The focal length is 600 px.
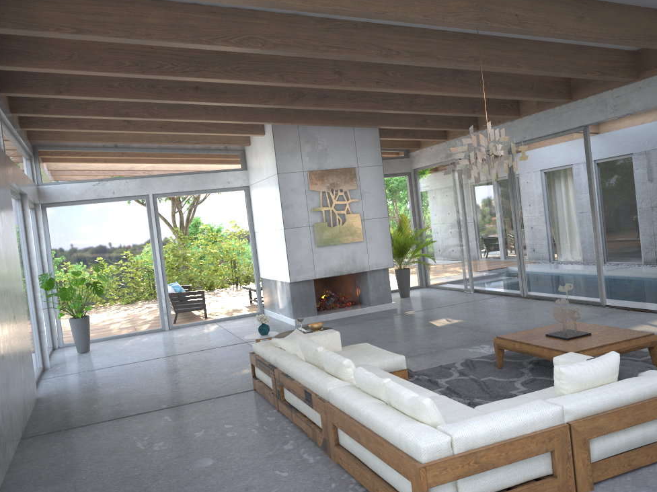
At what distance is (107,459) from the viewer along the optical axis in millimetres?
4898

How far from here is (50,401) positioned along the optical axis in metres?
7.06

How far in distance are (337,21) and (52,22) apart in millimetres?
2777

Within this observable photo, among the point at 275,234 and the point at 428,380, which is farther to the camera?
the point at 275,234

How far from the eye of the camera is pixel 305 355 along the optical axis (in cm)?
538

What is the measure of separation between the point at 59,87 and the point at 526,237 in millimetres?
7716

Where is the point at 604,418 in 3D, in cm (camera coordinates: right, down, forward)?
(162, 101, 350)

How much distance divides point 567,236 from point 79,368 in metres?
7.81

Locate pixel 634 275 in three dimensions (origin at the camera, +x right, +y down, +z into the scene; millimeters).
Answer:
(6293, 601, 12264)

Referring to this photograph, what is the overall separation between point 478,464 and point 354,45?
4626 mm

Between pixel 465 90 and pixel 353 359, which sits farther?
pixel 465 90

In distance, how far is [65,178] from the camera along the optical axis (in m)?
11.1

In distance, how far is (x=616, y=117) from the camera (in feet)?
27.3

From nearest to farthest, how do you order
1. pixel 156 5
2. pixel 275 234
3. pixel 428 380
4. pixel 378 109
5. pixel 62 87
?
pixel 156 5 < pixel 428 380 < pixel 62 87 < pixel 378 109 < pixel 275 234

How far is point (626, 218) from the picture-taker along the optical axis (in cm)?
1356

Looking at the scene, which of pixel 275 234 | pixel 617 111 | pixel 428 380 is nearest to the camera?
pixel 428 380

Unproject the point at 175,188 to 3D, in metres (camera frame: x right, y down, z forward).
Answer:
(-3.01, -1.13, 11.76)

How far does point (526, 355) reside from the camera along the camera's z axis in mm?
6605

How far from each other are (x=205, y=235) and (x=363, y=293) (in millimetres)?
3404

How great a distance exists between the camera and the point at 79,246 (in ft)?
36.7

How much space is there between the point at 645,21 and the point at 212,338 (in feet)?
25.2

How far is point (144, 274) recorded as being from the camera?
11606mm
